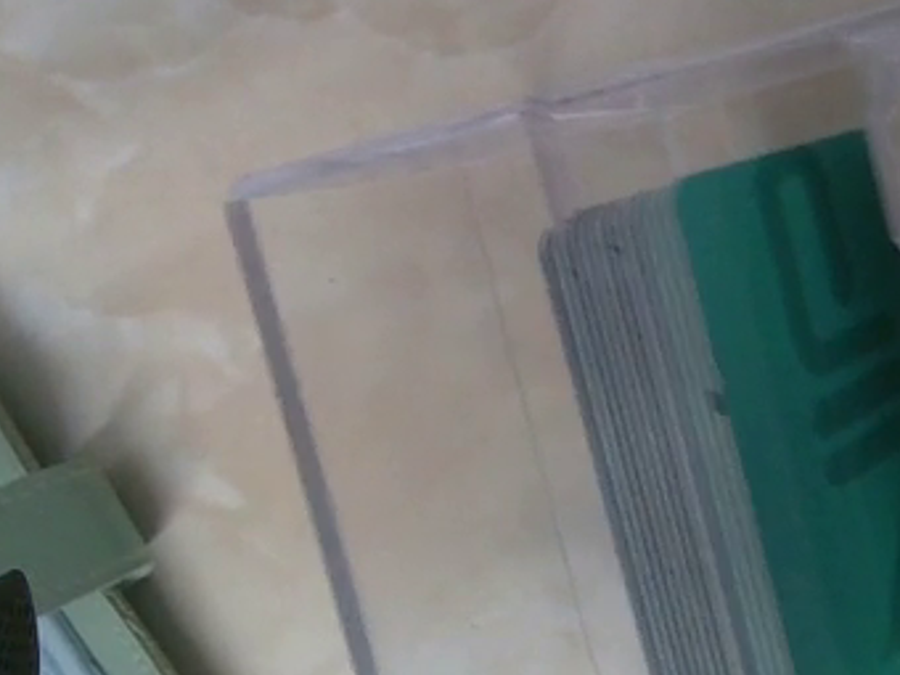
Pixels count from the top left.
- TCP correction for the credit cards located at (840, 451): Right 0.034 m / up 0.004 m.
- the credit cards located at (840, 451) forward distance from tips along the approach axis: 0.023 m.
